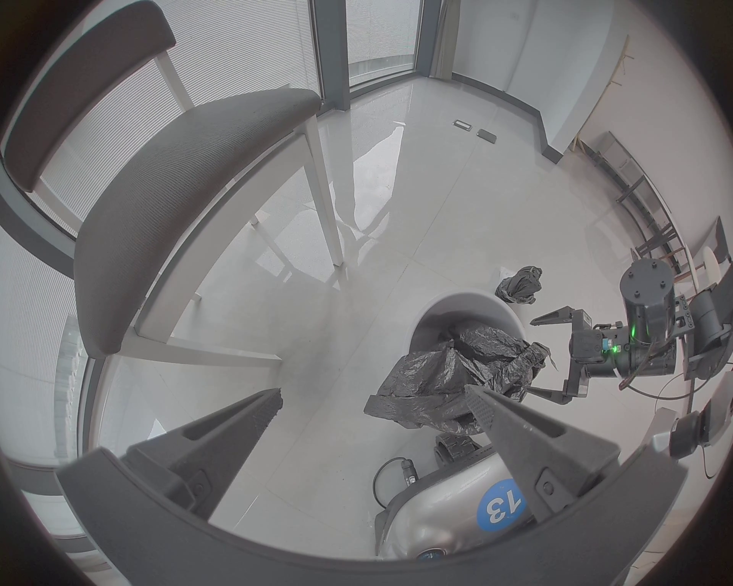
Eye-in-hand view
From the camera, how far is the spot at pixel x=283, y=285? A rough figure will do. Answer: 56 centimeters
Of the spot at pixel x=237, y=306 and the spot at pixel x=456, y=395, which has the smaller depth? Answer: The spot at pixel x=456, y=395
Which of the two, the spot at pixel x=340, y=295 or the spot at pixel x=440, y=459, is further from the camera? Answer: The spot at pixel x=340, y=295
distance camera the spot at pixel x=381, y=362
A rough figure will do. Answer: 49 centimeters
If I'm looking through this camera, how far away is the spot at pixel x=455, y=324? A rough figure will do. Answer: 36 centimeters
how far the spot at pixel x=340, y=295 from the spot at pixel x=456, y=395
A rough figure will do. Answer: 39 centimeters
